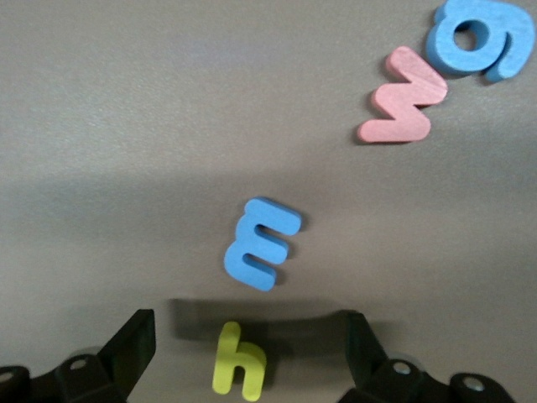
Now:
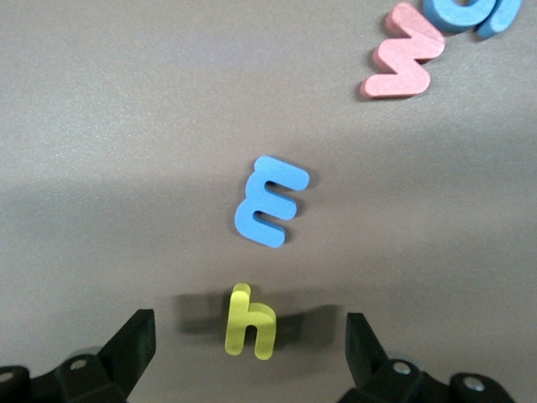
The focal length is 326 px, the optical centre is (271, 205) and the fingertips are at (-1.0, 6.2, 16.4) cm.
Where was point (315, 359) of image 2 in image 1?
out of view
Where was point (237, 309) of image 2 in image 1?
[225, 349]
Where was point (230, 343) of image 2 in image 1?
[218, 382]
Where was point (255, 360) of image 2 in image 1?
[242, 400]
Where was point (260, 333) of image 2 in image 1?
[248, 375]
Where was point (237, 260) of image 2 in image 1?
[227, 299]
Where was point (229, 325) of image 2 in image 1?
[217, 364]
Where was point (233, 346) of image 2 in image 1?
[221, 385]
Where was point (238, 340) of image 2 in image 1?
[226, 380]
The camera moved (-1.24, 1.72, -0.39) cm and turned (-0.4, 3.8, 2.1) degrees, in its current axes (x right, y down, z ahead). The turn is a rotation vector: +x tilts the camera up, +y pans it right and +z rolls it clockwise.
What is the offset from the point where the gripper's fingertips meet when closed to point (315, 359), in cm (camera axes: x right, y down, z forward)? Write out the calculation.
Match in image 1: out of view, so can't triangulate
Estimated depth ≈ 16.0 cm
Right of the camera = (x - centre x) · depth / focal length = (315 - 271) · 16.0 / 326 = 2.2 cm
Down from the camera = (y - centre y) · depth / focal length = (359 - 205) · 16.0 / 326 = 7.6 cm
From the fingertips = (right, down, depth) - fingertips = (2.2, 7.6, 16.0) - (-1.0, 6.2, 16.4) = (3.2, 1.4, -0.4) cm
Is that point where the fingertips would close? maybe
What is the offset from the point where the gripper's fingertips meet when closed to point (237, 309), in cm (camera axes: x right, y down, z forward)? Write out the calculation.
Match in image 1: (225, 349)
Lens distortion: small
With the camera's turn undone = (225, 349) rotated by (0.4, -3.8, -2.1) degrees = (208, 350)
Parallax in y = 350 - 309 = 41 px
Pixels from centre = 350 - 205 = 145 px
Depth = (focal length · move down - pixels from centre · move ahead) / parallax = (326 · 1.72 - 145 · (-0.39)) / 41 = (560.72 - (-56.55)) / 41 = 617.27 / 41 = 15.1 cm
Right of the camera = (x - centre x) · depth / focal length = (237 - 271) · 15.1 / 326 = -1.6 cm
Down from the camera = (y - centre y) · depth / focal length = (309 - 205) · 15.1 / 326 = 4.8 cm
From the fingertips = (right, down, depth) - fingertips = (-1.6, 4.8, 15.1) - (-1.0, 6.2, 16.4) = (-0.6, -1.4, -1.3) cm
Is that point where the fingertips would close? maybe
